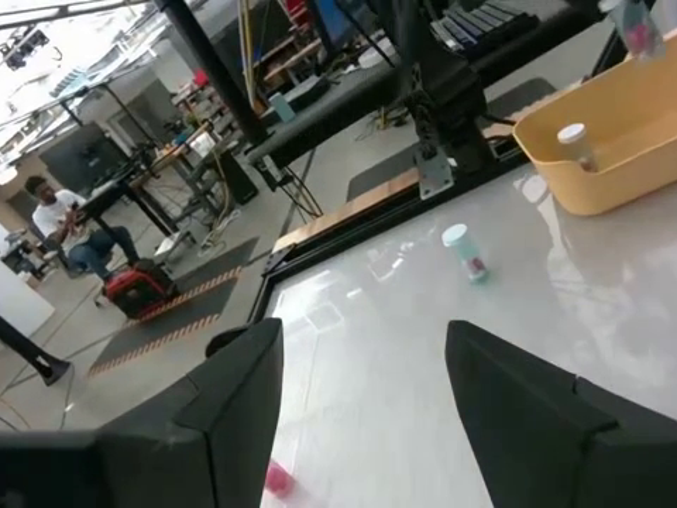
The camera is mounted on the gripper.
[request] Quick one: depth of pixel (353, 385)? [meters] Leave out the unit.
[reply] 0.468
[request] Can you tell how far pixel (467, 342) is from the camera? [meters] Leave out the unit.
[reply] 0.094
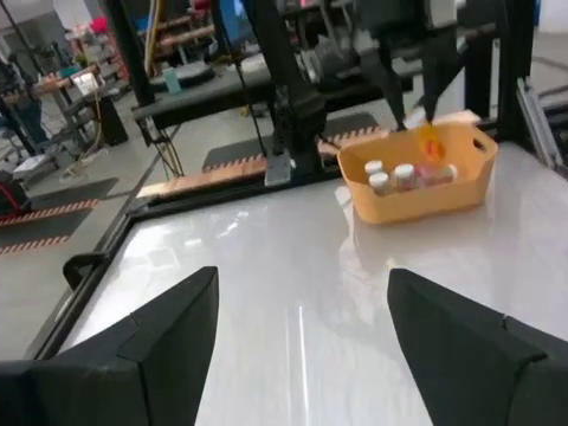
[request] Quick one: depth of pixel (266, 335)? [meters] Leave out the unit.
[reply] 0.442
[request] Can you tell how far pixel (55, 135) is from the camera? [meters] Leave out the unit.
[reply] 4.205
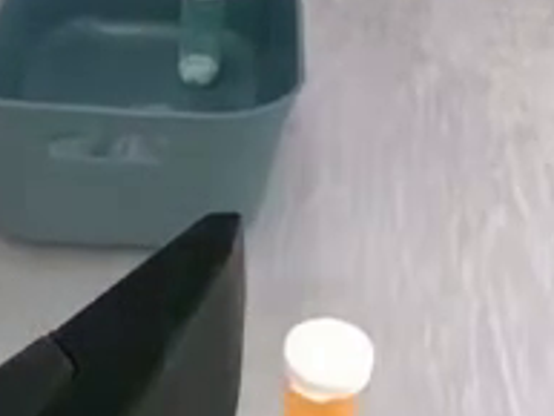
[request] Quick one: depth of pixel (294, 380)? [meters] Leave out the unit.
[reply] 0.277
[request] Can you tell how far pixel (162, 328) is from the camera? [meters] Leave out the unit.
[reply] 0.077
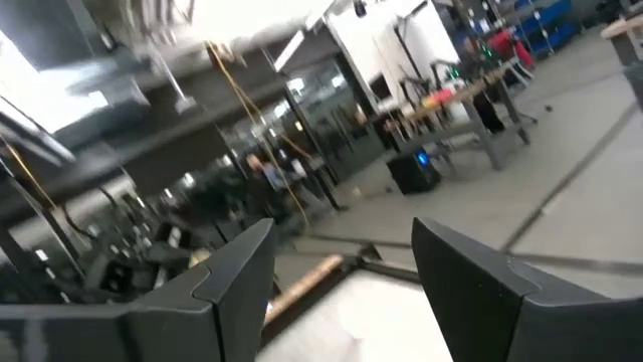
[request] Quick one: depth of pixel (338, 245)? [meters] Leave out the unit.
[reply] 3.701
[request] Can you tell how far pixel (150, 24) is from the camera? [meters] Leave out the unit.
[reply] 3.329
